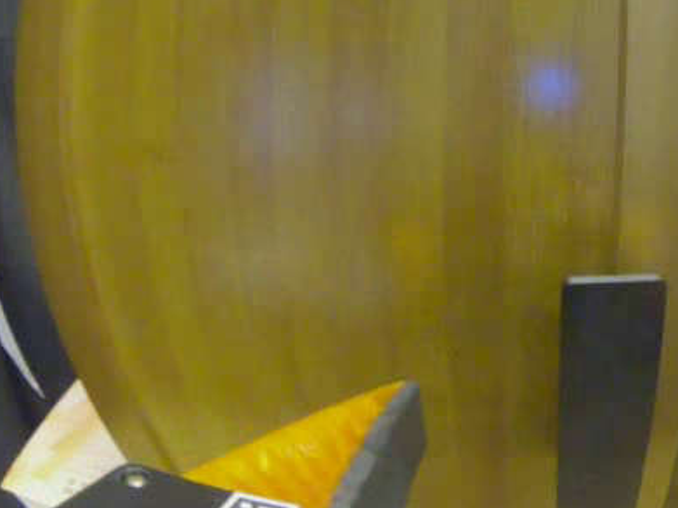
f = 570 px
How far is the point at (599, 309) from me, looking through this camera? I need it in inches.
approx. 6.2 in
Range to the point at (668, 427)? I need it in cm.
approx. 20.0 cm
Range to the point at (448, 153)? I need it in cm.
approx. 18.1 cm
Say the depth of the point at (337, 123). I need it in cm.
approx. 18.8 cm
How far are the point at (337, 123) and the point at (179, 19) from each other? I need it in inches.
approx. 3.1 in
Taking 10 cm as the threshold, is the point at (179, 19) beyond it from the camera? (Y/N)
Y
